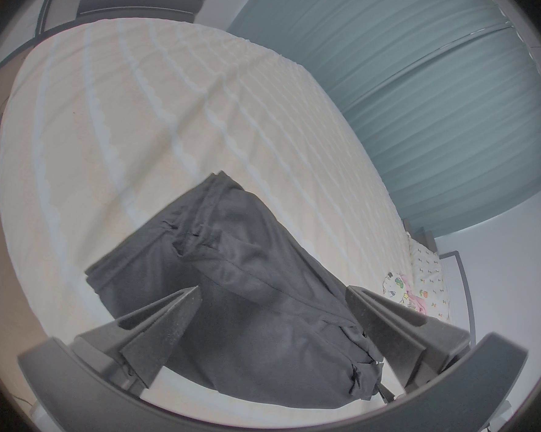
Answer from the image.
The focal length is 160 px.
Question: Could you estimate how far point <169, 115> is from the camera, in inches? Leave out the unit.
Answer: 5.9

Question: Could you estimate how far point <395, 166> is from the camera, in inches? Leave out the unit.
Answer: 48.4

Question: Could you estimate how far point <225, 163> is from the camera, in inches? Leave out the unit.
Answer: 7.8

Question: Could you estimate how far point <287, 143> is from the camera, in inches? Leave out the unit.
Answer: 12.1

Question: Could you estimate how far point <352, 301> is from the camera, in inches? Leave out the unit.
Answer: 3.2

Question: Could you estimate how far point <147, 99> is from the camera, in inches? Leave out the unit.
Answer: 5.7

